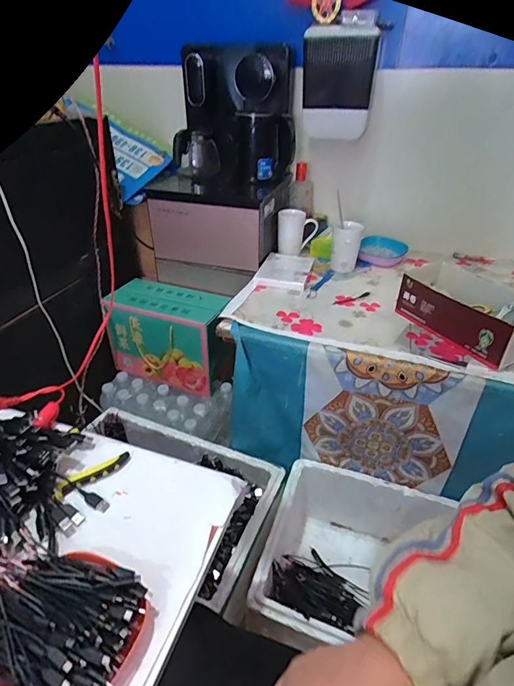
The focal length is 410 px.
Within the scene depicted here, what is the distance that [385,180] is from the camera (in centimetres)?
114.2

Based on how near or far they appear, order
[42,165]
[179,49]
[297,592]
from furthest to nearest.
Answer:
[179,49]
[42,165]
[297,592]

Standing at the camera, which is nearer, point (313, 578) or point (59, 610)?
point (59, 610)

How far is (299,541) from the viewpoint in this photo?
3.257 ft

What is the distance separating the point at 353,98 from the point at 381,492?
912 mm

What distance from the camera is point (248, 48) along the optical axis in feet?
3.12

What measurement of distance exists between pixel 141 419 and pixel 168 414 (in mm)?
69

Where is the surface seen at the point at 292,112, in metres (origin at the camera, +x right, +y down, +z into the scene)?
(0.089, -0.588, 1.035)

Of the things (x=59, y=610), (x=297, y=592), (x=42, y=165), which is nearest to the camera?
(x=59, y=610)

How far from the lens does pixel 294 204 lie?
1.15 meters

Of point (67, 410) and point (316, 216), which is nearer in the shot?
point (67, 410)

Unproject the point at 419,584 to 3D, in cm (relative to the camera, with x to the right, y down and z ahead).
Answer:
(12.3, 18.3, 30.8)

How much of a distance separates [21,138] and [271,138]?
0.57 meters

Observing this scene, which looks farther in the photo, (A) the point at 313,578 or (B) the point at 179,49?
(B) the point at 179,49

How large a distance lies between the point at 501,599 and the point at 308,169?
3.425 feet

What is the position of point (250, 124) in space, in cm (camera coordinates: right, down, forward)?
(-1.7, -54.3, 100.9)

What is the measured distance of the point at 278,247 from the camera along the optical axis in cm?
113.3

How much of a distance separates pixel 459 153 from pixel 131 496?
0.85 m

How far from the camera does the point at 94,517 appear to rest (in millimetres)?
512

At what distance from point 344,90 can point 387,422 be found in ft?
2.54

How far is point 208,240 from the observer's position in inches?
41.38

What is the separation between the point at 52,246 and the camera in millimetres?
975

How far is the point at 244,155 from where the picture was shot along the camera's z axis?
106.0 centimetres
